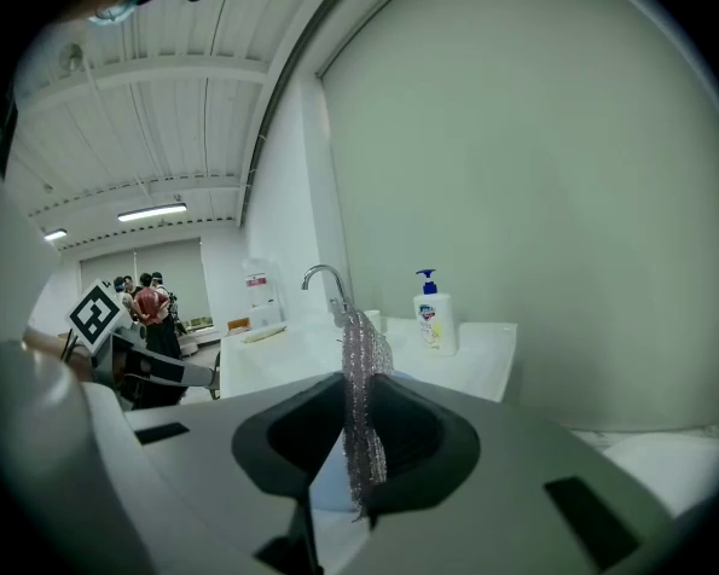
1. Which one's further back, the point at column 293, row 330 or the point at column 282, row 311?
The point at column 282, row 311.
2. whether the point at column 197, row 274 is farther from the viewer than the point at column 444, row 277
Yes.
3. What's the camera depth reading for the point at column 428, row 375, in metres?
0.333 metres.
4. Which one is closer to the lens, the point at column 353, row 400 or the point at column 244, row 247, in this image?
The point at column 353, row 400.
